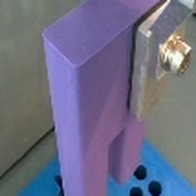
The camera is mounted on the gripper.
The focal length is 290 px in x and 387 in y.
what's the real distance the spot at pixel column 116, row 83 to the spot at pixel column 15, row 63
(A) 29.9cm (B) 13.6cm
Answer: (A)
Between the spot at pixel column 79, row 191 and the spot at pixel column 107, row 28, which is nearer the lens?
(A) the spot at pixel column 107, row 28 (B) the spot at pixel column 79, row 191
Answer: (A)
For this image, determine the depth of the spot at pixel column 195, row 112.
(A) 50.2cm (B) 115.0cm (C) 76.0cm
Answer: (A)
The spot at pixel column 107, row 28 is how far from the spot at pixel column 70, row 147?
(A) 6.8cm (B) 4.8cm
Answer: (B)
What distance is the spot at pixel column 189, row 136 from the camera at?
(A) 47.6cm (B) 16.0cm (C) 27.6cm
Answer: (A)
camera to the spot at pixel column 15, row 63 distance pls
(A) 27.9cm (B) 40.3cm
Answer: (B)
How far does the spot at pixel column 116, row 83 lie from the point of view of this shot?
(A) 8.7cm (B) 13.1cm
Answer: (B)
What's the range from the camera to the spot at pixel column 70, row 147?
(A) 62.8cm (B) 6.7cm (C) 29.7cm (D) 14.1cm
Answer: (D)
